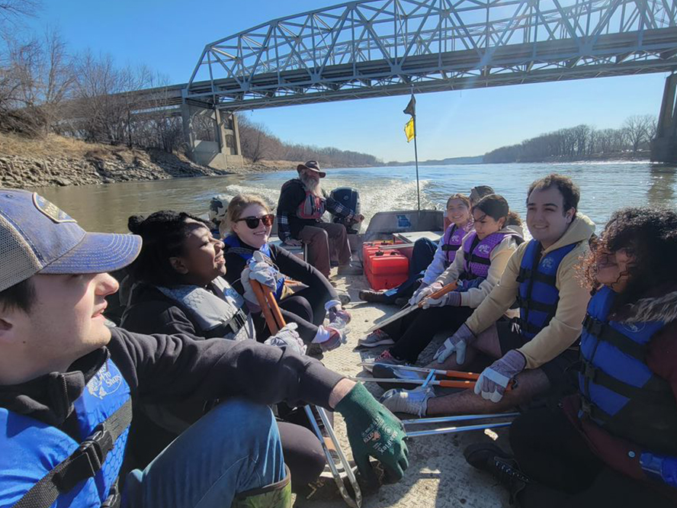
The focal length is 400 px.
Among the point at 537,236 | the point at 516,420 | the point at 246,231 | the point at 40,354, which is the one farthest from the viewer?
the point at 246,231

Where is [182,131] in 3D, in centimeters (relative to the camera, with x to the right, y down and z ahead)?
(-1567, -1236, 4267)

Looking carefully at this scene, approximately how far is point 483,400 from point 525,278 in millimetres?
820

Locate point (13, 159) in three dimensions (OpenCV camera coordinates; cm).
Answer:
(-1578, -455, 2103)

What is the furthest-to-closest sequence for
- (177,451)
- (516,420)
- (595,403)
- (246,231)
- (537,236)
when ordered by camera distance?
(246,231) > (537,236) > (516,420) > (595,403) > (177,451)

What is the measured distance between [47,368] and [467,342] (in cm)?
248

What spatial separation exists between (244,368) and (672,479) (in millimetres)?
1478

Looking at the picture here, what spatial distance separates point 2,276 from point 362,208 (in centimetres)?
1219

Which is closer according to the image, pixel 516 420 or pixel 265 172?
pixel 516 420

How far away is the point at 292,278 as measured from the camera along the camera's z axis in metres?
3.39

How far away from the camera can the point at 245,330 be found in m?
2.18

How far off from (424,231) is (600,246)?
5.63 metres

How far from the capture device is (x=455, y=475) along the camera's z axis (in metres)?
1.89

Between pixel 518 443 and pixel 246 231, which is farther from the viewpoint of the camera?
pixel 246 231

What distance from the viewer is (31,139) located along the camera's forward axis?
25941mm

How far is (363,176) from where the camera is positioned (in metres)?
36.5

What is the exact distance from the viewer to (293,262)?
3.33m

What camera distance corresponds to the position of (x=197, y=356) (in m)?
1.34

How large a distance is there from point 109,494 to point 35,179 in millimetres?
25621

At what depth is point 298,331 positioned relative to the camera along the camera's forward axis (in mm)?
2723

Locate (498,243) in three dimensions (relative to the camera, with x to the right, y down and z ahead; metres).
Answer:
(1.34, -0.08, 3.24)

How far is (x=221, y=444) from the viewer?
1140 millimetres

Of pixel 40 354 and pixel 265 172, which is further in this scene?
pixel 265 172
